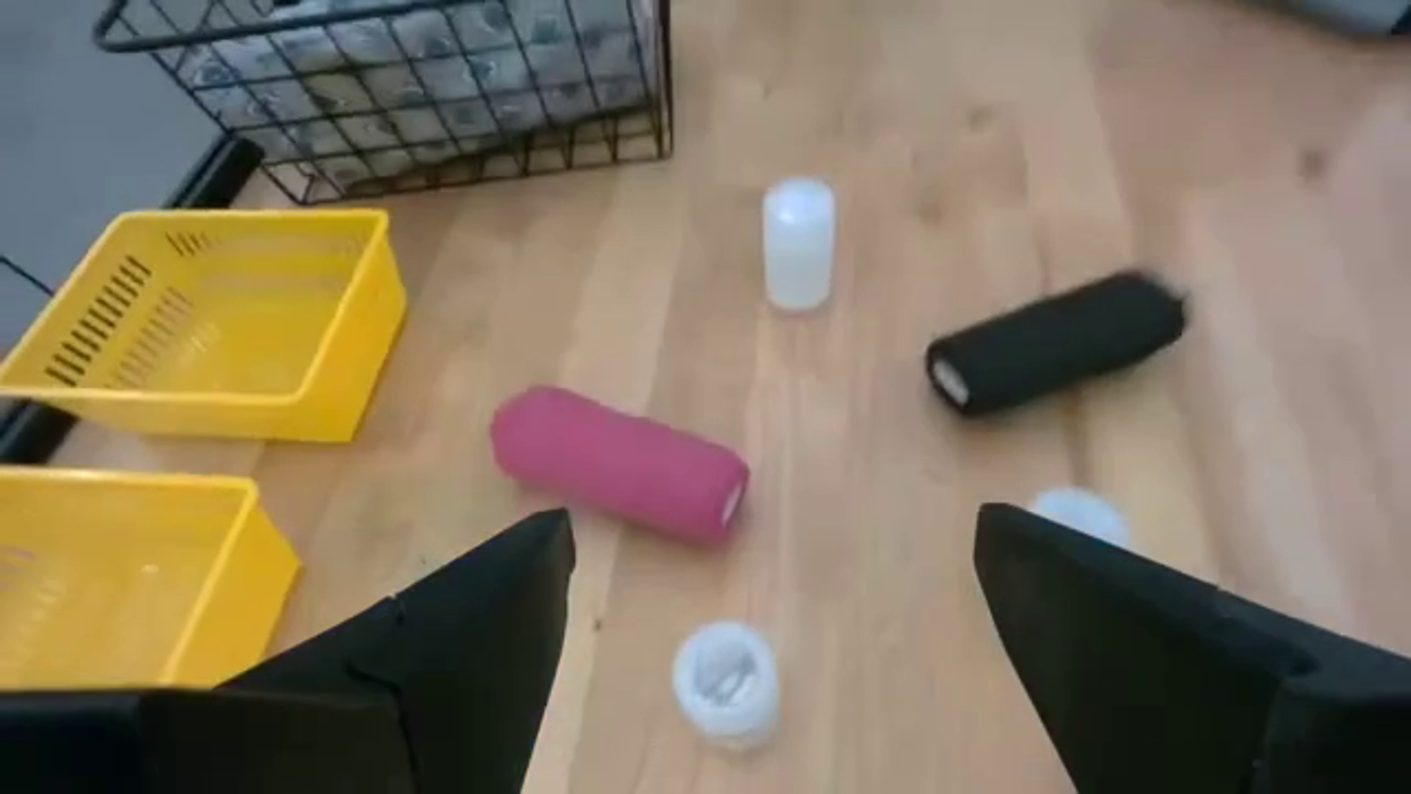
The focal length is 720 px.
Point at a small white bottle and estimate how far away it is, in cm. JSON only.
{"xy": [801, 208], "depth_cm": 30.8}
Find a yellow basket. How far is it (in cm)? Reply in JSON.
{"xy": [212, 331], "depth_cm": 37.9}
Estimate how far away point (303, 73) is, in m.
0.346
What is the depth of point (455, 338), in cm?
36.7
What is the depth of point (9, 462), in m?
0.335
